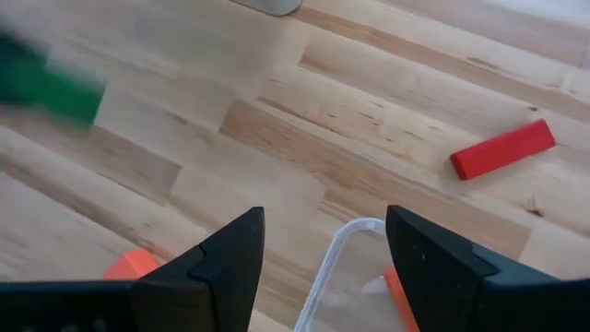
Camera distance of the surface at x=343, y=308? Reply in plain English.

Maybe 0.262m.

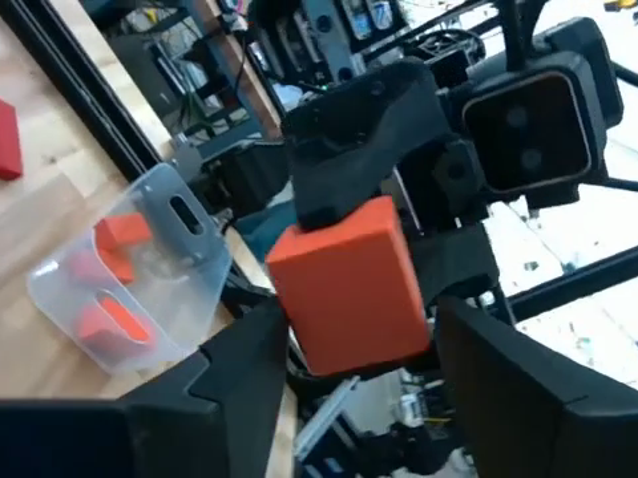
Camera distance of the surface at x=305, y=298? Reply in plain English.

Maybe 0.101m.

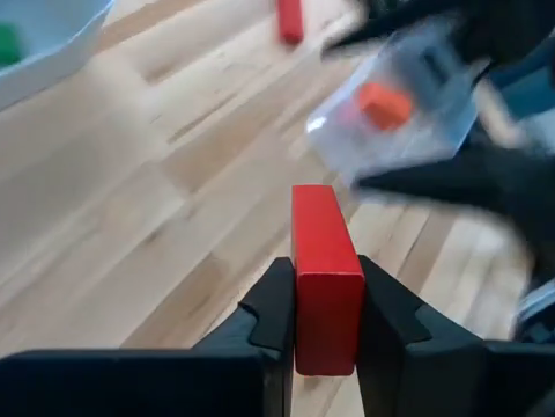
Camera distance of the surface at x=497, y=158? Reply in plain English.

Maybe 0.144m.

